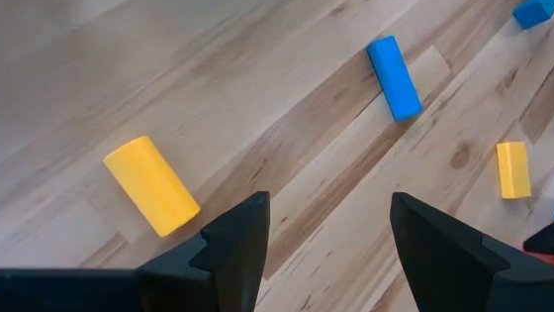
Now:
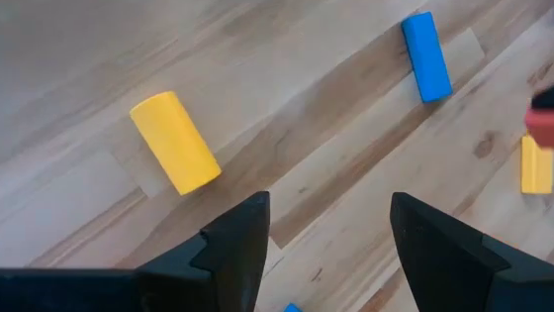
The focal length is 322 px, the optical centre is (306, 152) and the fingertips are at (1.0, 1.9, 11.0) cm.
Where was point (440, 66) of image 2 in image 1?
[408, 85]
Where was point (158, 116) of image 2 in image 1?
[134, 161]
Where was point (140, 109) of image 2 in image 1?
[115, 156]
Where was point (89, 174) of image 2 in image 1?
[68, 225]
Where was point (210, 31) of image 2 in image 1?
[180, 74]
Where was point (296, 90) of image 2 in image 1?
[269, 122]
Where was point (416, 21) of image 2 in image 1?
[381, 44]
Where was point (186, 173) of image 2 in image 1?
[164, 215]
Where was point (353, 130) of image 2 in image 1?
[329, 154]
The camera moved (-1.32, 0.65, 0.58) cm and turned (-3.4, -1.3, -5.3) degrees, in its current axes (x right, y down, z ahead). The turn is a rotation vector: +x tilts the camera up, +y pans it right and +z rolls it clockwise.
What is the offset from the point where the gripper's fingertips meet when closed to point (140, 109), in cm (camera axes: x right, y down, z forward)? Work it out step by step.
Match in image 1: (115, 156)
Lens distortion: small, but the point shifts too little to triangulate reliably
Depth ≈ 18.9 cm
Right of the camera = (x - centre x) × depth / focal length = (140 - 306) × 18.9 / 322 = -9.7 cm
Down from the camera = (y - centre y) × depth / focal length = (109 - 152) × 18.9 / 322 = -2.5 cm
Offset = (right, down, depth) - fingertips = (-9.7, -2.5, 18.9) - (1.0, 1.9, 11.0) = (-10.7, -4.4, 7.9) cm
Between the fingers? no
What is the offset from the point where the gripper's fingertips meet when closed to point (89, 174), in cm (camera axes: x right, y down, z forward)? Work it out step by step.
Match in image 1: (68, 225)
Lens distortion: small, but the point shifts too little to triangulate reliably
Depth ≈ 20.0 cm
Right of the camera ≈ -13.7 cm
Down from the camera ≈ 1.4 cm
Offset = (right, down, depth) - fingertips = (-13.7, 1.4, 20.0) - (1.0, 1.9, 11.0) = (-14.7, -0.5, 9.0) cm
Between the fingers? no
